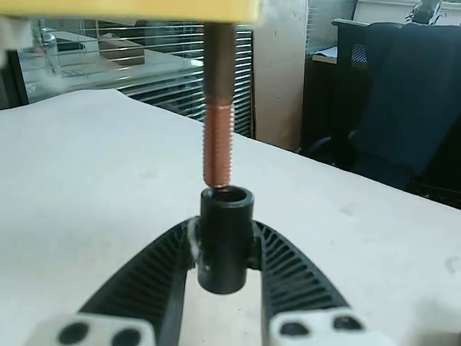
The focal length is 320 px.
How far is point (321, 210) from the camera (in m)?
0.389
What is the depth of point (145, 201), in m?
0.372
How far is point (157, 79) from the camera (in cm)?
91.0
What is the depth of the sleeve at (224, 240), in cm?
12.0
